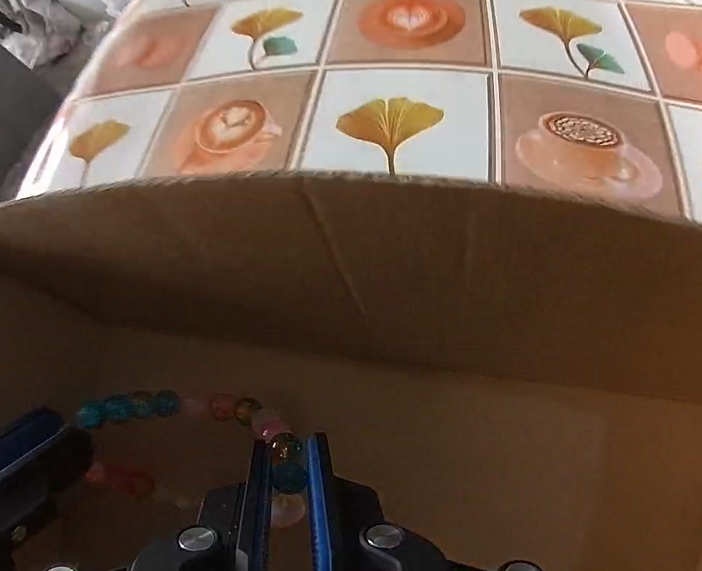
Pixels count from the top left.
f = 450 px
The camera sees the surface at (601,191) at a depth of 18.5cm.
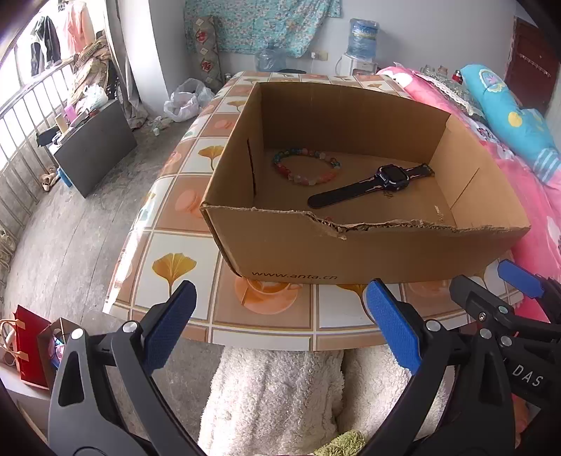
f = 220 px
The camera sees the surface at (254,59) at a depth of 150.0cm.
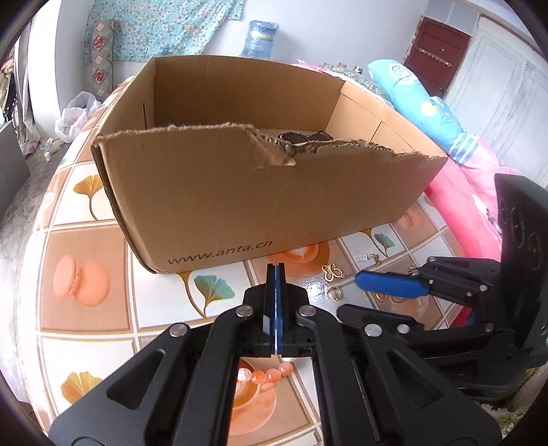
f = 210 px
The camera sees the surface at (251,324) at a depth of 7.6cm.
